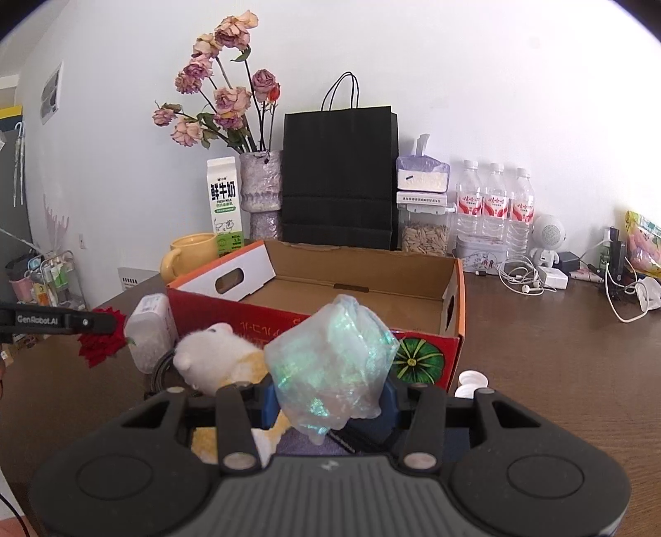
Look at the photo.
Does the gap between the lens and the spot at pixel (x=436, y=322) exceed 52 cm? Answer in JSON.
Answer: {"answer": false}
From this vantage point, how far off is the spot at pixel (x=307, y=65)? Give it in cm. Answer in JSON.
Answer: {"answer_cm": 62.2}
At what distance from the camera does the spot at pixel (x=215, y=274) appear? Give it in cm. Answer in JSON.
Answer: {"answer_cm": 41.1}
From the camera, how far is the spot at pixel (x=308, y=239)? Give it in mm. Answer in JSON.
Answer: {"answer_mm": 700}
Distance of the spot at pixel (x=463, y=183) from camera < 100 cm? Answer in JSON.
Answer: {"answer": true}
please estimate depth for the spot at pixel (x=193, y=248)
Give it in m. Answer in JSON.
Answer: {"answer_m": 0.516}
